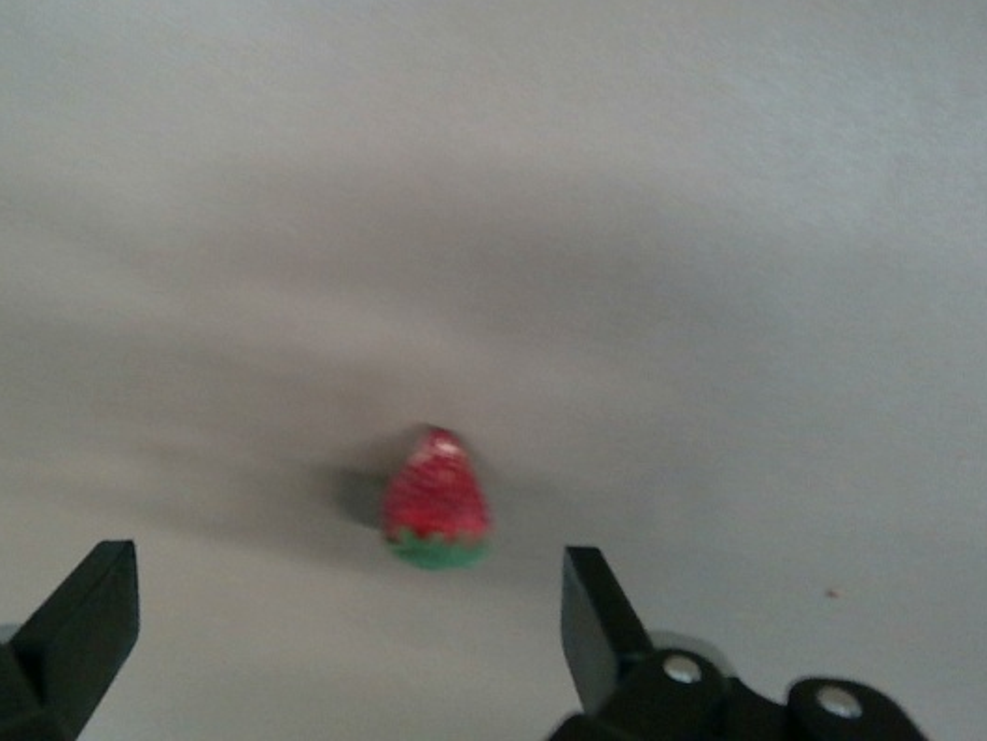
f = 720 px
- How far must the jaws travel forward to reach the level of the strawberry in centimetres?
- 3.4 cm
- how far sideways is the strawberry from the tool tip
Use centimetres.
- right by 1.9 cm
